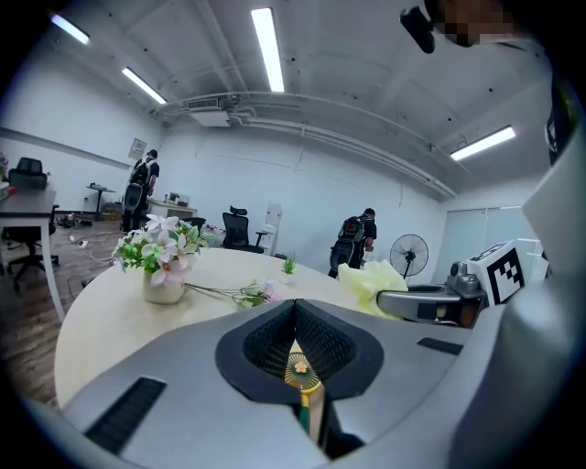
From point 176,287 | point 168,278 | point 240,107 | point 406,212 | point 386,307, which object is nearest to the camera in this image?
point 386,307

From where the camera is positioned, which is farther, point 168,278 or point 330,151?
point 330,151

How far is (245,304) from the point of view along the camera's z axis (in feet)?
1.026

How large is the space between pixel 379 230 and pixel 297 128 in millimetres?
2838

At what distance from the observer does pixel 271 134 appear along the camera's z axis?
292.9 centimetres

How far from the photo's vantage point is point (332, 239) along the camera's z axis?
9.537 feet

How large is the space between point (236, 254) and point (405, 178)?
13.373 feet

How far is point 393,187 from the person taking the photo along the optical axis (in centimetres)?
285.1

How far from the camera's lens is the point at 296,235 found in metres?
2.937

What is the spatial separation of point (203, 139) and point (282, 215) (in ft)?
10.162

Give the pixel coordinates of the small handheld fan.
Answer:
(299, 368)

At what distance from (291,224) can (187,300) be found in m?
2.682

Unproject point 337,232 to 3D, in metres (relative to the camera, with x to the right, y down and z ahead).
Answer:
(0.959, -0.002, 2.902)

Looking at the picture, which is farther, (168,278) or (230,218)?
(230,218)

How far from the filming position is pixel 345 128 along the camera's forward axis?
253.7cm

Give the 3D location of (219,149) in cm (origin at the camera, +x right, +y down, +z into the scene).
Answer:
(-186.4, -209.8, 297.9)

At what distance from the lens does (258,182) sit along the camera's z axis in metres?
2.954

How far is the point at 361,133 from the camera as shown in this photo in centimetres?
252.7
